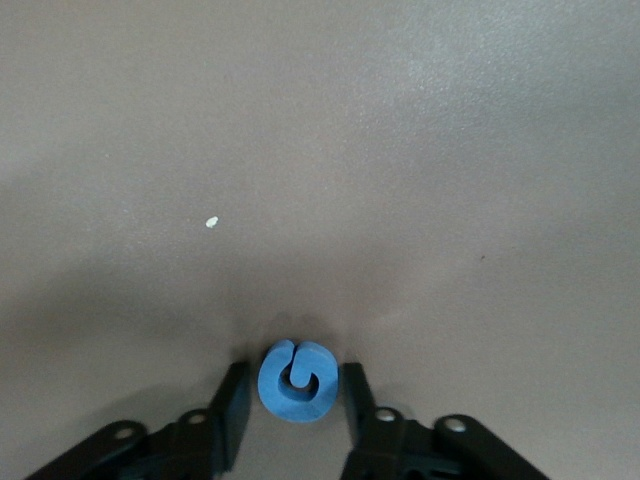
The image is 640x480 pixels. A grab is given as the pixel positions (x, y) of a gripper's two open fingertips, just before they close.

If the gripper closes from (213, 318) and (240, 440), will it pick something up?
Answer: No

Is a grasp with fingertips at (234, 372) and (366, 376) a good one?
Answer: Yes

